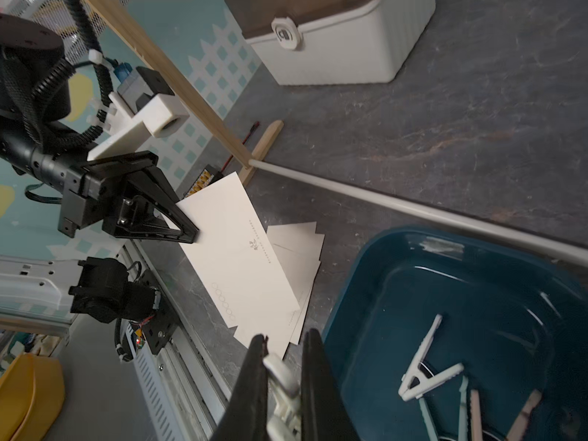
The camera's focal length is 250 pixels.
Operator: how far away is the point at [284, 422] from the camera in this shot
Give it in centimetres.
Robot: 7.6
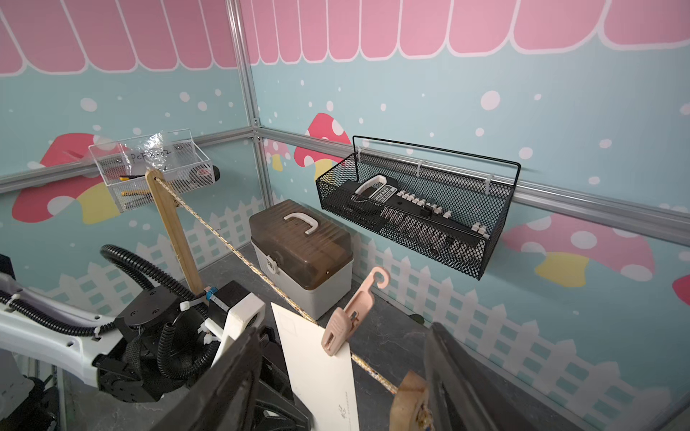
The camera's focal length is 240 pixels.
Operator: how far away is the point at [305, 390] from the camera in this shot
Give it in centimetres.
Robot: 22.4
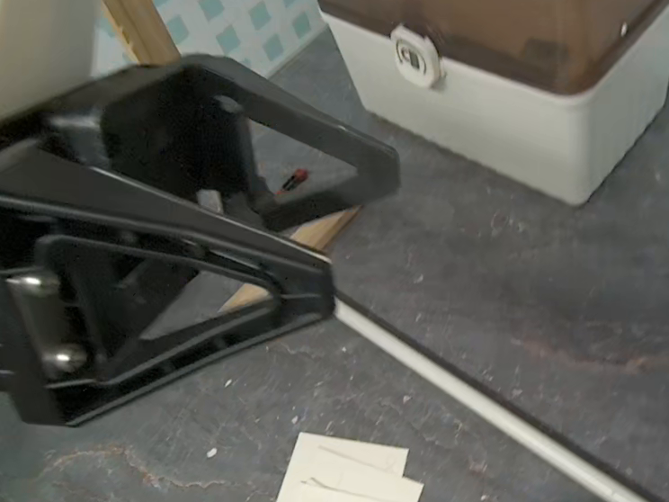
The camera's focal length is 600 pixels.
Operator: how far away is the point at [610, 67] from the camera in this shot
Give it in centimetres.
Robot: 44.4
